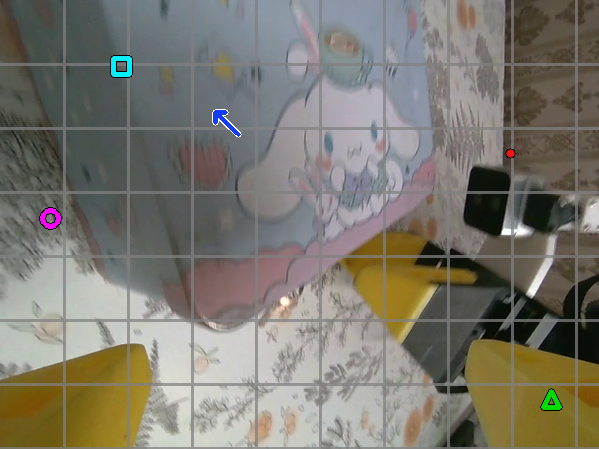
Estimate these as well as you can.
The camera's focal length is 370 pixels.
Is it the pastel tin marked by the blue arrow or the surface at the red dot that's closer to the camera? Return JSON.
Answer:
{"value": "pastel tin marked by the blue arrow"}
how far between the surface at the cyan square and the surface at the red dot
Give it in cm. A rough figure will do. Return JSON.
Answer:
{"value_cm": 72}
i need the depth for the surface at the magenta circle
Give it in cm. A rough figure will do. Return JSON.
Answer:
{"value_cm": 14}
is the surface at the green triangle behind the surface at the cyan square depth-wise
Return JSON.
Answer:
{"value": false}
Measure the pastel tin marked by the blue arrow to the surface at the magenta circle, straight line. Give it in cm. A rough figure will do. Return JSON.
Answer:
{"value_cm": 8}
